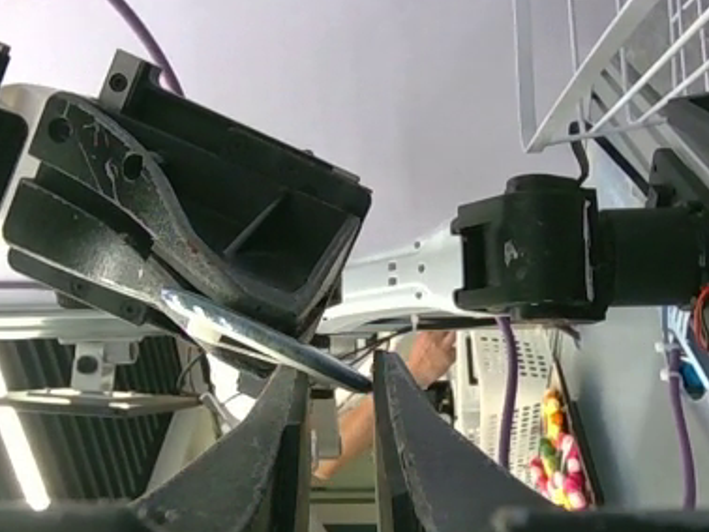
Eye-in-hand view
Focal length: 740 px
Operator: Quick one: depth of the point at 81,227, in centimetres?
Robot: 21.3cm
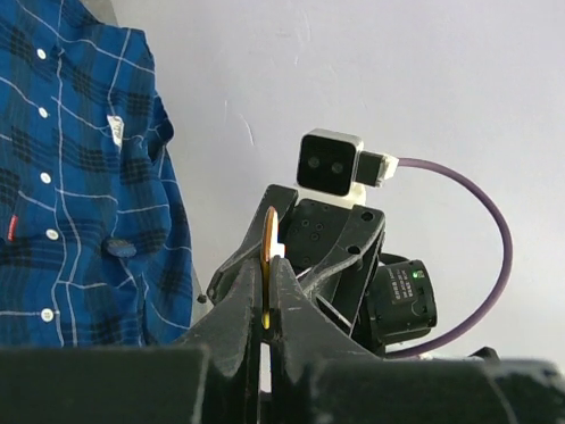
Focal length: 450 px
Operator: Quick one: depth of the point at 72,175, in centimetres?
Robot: 52.9cm
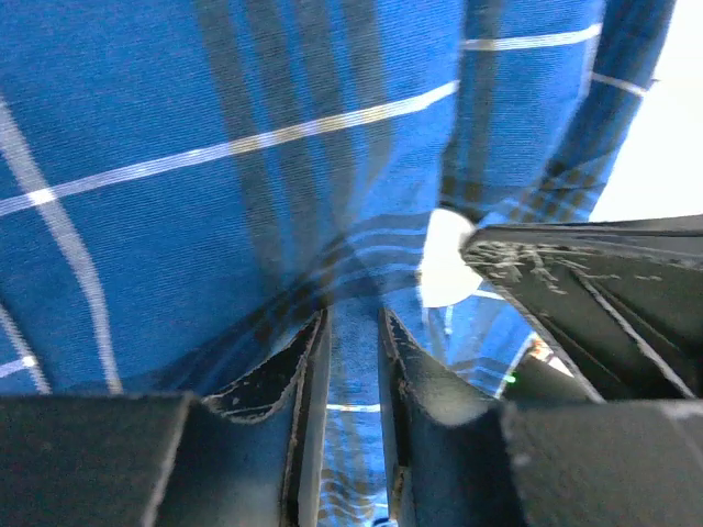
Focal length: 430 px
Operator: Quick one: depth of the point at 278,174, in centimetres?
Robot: 9.1cm
